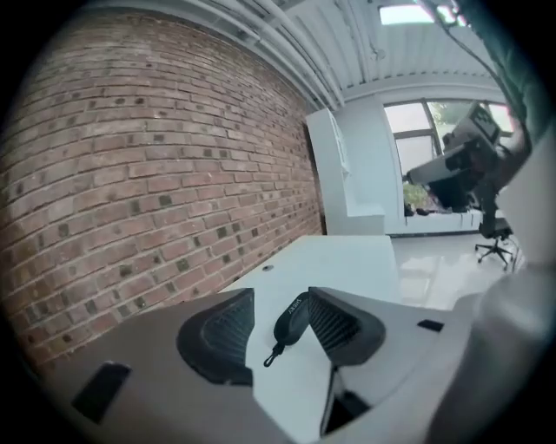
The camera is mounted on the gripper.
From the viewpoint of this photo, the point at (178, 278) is 373mm away.
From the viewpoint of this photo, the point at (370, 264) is 446mm away.
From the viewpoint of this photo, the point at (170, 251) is 365mm away.
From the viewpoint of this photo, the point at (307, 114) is 1417mm away.
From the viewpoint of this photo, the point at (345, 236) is 796mm away.
